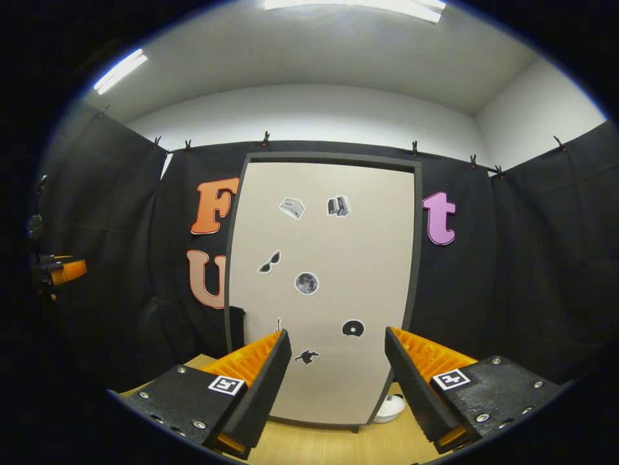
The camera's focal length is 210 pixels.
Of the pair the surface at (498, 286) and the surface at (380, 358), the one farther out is the surface at (498, 286).
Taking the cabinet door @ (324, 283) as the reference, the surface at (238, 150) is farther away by 69 cm.
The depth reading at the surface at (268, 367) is 10 cm.
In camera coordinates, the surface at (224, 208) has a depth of 101 cm.
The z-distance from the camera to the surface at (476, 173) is 102 cm.
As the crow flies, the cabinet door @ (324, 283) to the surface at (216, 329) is 92 cm.
